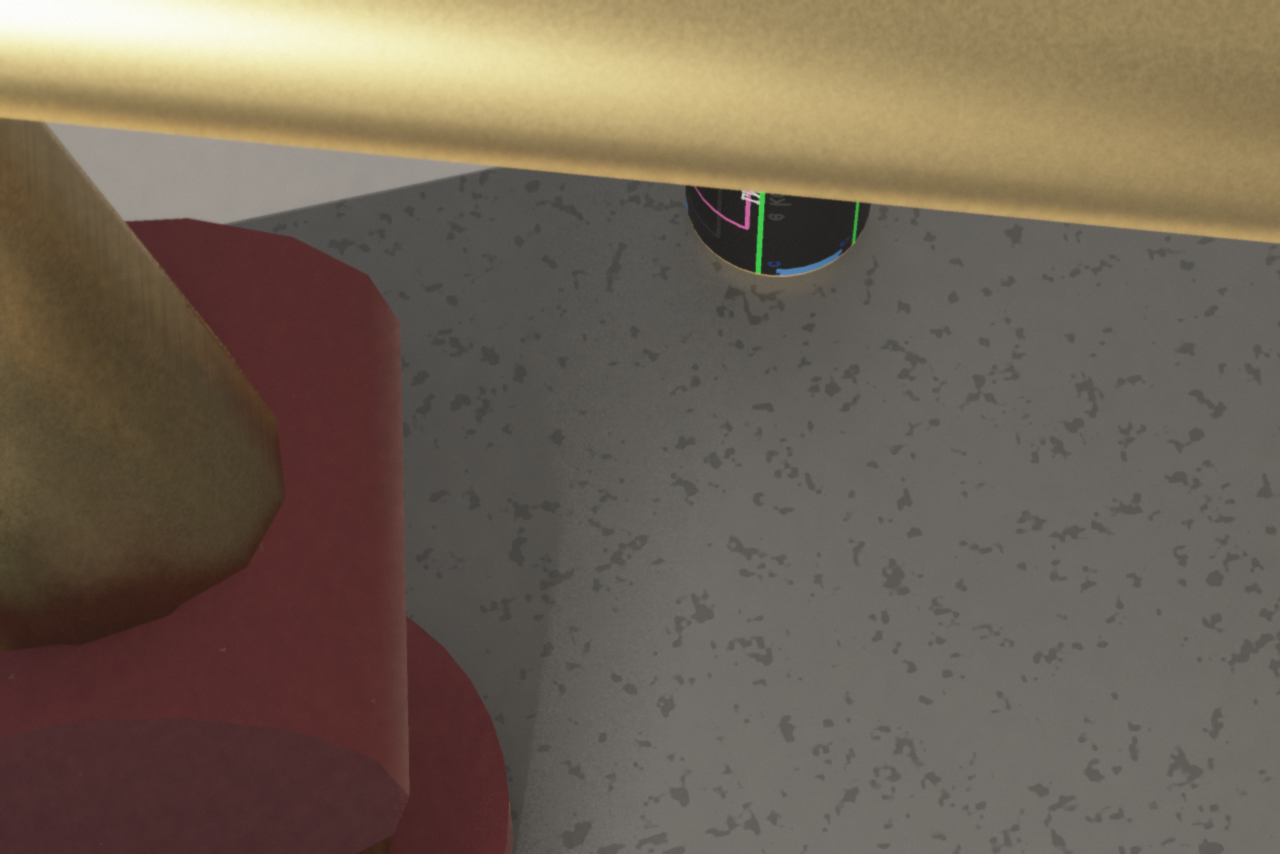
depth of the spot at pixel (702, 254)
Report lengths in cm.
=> Roughly 92.8 centimetres
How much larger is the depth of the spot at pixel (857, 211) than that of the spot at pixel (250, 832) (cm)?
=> Roughly 23.4 centimetres
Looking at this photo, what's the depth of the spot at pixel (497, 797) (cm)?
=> Roughly 82.0 centimetres
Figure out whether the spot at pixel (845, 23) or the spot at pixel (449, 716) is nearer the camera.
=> The spot at pixel (845, 23)
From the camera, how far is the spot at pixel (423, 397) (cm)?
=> Roughly 90.9 centimetres
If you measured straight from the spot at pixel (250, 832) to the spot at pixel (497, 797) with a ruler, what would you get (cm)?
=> Roughly 15.2 centimetres
